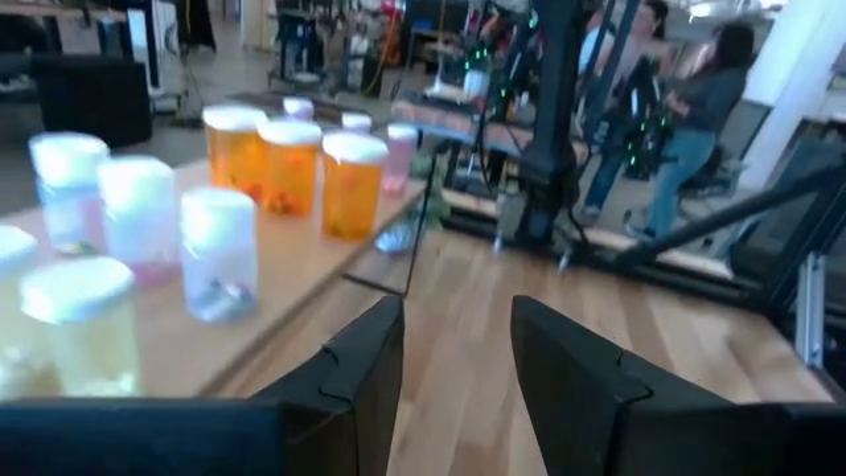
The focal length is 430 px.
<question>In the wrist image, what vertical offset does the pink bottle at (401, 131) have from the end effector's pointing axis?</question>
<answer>Up by 0.6 in</answer>
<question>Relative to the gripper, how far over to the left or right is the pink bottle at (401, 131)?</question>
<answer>Left by 1.4 in</answer>
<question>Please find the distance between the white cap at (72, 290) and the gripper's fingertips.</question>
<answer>4.8 in</answer>
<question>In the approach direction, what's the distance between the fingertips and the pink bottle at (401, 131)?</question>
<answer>12.8 in</answer>
